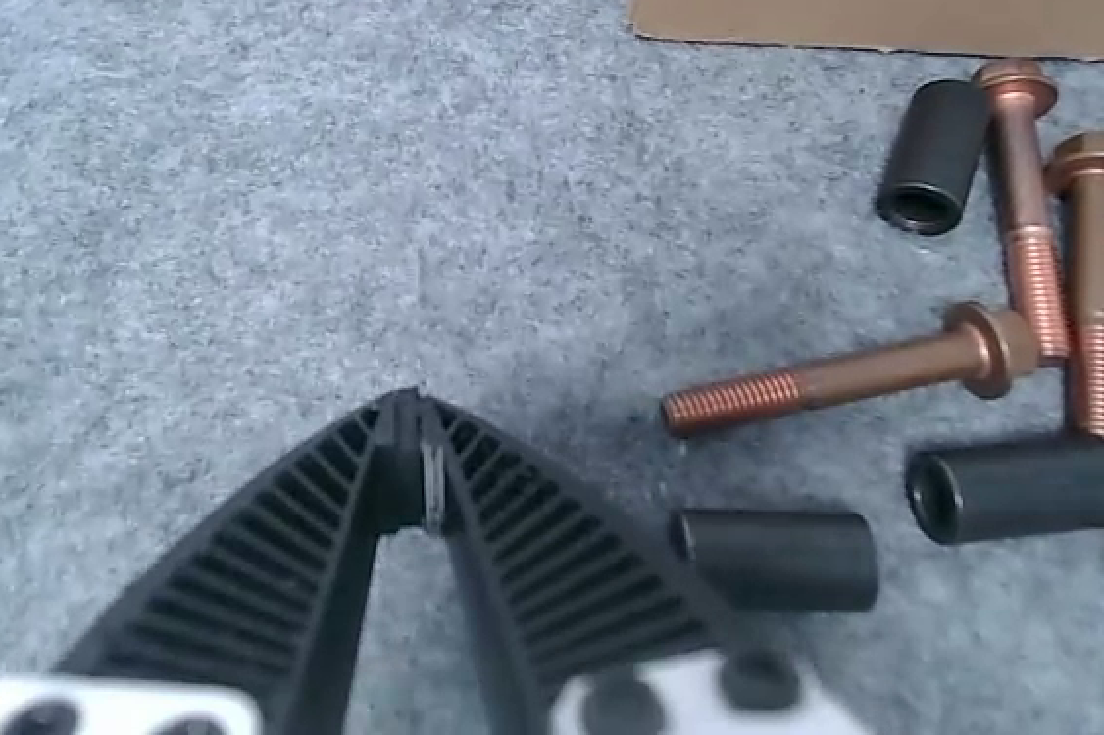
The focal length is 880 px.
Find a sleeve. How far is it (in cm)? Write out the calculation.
Pixel: (775, 561)
Opposite edges: (774, 610), (776, 510)
Span in pixels = √((776 − 774)² + (610 − 510)²) = 100 px
Physical span ≈ 1.7 cm
Depth = focal length × physical span / span in pixels = 880 × 1.7 / 100 = 15.0 cm
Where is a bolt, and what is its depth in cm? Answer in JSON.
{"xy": [850, 375], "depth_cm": 18.0}
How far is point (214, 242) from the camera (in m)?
0.21
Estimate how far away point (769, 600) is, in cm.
15.6
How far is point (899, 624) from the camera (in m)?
0.17
